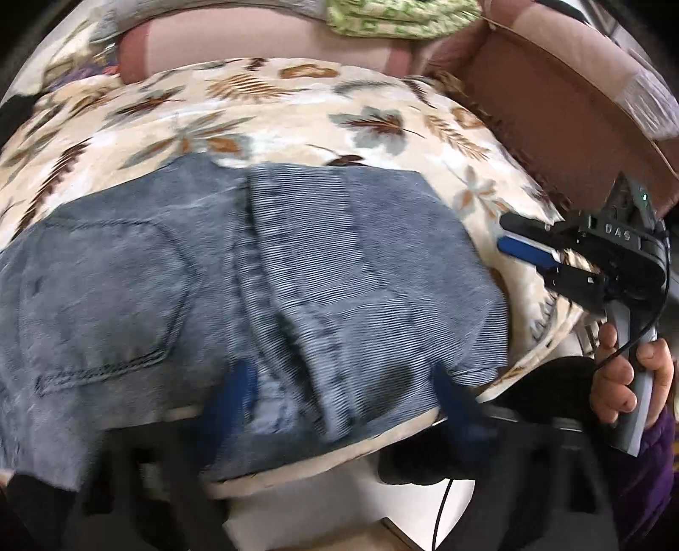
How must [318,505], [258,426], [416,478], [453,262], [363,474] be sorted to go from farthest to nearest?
[363,474] > [318,505] > [416,478] > [453,262] > [258,426]

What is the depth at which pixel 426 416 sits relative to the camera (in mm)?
167

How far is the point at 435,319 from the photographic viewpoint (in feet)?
0.454

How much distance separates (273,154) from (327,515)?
65.7 centimetres

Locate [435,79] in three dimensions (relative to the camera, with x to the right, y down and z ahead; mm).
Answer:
(284, -623, 534)

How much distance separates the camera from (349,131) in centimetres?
29.7

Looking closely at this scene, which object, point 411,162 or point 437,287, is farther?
point 411,162

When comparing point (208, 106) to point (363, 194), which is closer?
point (363, 194)

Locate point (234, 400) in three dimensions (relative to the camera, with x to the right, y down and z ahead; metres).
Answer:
(-0.040, 0.041, 0.087)

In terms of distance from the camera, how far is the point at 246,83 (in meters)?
0.319

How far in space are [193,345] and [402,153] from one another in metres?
0.318

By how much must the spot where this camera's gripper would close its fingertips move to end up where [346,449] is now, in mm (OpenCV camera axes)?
(5, 64, 11)

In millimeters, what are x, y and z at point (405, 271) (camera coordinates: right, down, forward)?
(38, -11, 144)

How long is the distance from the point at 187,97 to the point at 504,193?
526 mm

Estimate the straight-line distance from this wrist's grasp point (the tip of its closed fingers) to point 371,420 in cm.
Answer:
3.6

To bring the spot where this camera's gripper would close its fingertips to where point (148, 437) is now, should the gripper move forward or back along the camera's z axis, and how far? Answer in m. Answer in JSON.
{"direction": "back", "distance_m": 0.078}

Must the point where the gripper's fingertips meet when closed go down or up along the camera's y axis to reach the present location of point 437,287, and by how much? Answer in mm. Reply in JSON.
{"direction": "up", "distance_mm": 37}

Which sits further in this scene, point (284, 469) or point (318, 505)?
point (318, 505)

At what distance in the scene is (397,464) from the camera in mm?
402

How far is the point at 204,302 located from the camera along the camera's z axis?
0.454ft

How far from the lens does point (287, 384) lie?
4.86 inches

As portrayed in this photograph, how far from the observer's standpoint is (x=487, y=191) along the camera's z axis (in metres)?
0.316

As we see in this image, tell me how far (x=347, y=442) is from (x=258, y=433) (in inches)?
1.96

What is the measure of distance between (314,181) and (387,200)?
0.049m

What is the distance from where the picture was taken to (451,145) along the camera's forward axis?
36.6 cm

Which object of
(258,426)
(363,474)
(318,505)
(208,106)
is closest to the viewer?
(258,426)

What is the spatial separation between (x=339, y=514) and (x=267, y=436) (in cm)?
51.5
